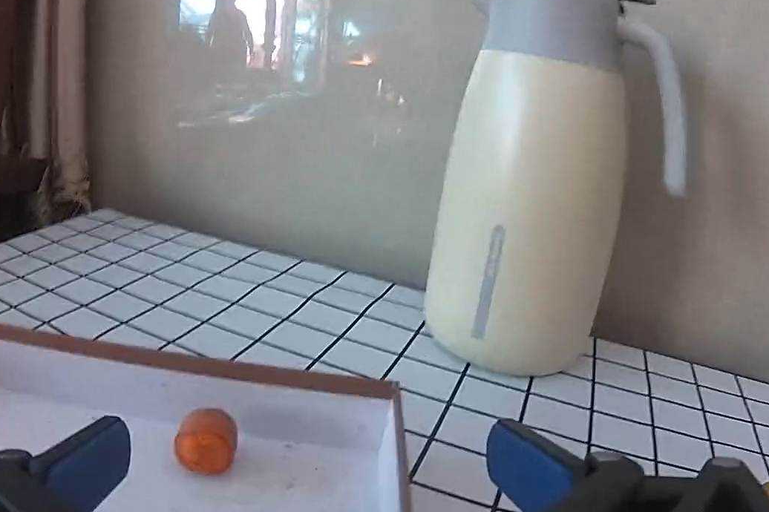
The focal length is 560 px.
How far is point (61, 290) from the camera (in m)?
0.44
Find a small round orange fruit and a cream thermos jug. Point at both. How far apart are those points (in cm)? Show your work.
Small round orange fruit: at (205, 438), depth ≈ 24.9 cm
Cream thermos jug: at (536, 161), depth ≈ 31.6 cm
Difference across the image ≈ 24.0 cm
Depth difference = 31.6 − 24.9 = 6.7 cm
Total distance = √(difference across the image² + depth difference²) = √(24.0² + 6.7²) = 24.9 cm
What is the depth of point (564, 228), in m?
0.32
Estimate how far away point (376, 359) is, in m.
0.38
